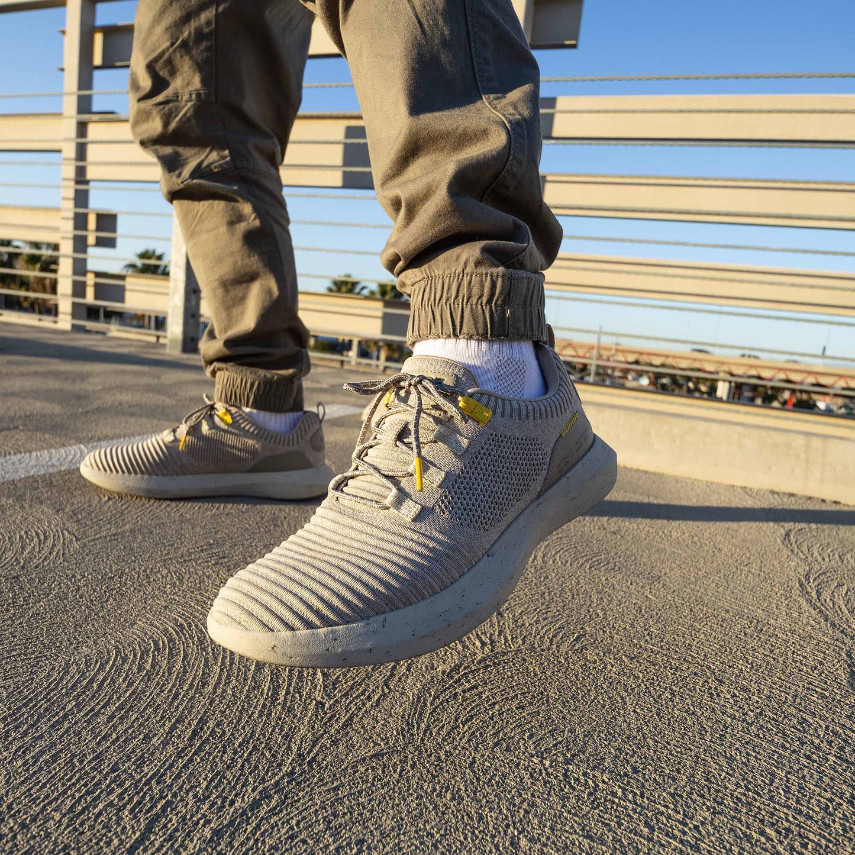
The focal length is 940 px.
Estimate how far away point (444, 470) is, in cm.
64.8
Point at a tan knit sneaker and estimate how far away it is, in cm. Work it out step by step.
Location: (420, 522)
Endpoints: (249, 656), (577, 399)
Apparent size = sqrt((577 - 249)^2 + (656 - 399)^2) = 417 px
Real size ≈ 28.3 cm
Distance = focal length * real size / apparent size = 940 * 28.3 / 417 = 63.8 cm
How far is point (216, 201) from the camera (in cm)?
102.9
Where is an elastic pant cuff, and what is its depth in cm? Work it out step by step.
Location: (478, 306)
Endpoints: (410, 307), (544, 305)
Apparent size = sqrt((544 - 410)^2 + (307 - 305)^2) = 134 px
Real size ≈ 9.8 cm
Distance = focal length * real size / apparent size = 940 * 9.8 / 134 = 68.7 cm
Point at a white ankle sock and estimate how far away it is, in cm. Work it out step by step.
Location: (491, 363)
Endpoints: (416, 342), (543, 380)
Apparent size = sqrt((543 - 416)^2 + (380 - 342)^2) = 133 px
Real size ≈ 9.8 cm
Distance = focal length * real size / apparent size = 940 * 9.8 / 133 = 69.3 cm
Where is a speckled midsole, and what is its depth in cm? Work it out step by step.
Location: (444, 603)
Endpoints: (252, 658), (615, 477)
Apparent size = sqrt((615 - 252)^2 + (658 - 477)^2) = 406 px
Real size ≈ 25.9 cm
Distance = focal length * real size / apparent size = 940 * 25.9 / 406 = 60.0 cm
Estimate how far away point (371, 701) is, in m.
0.59
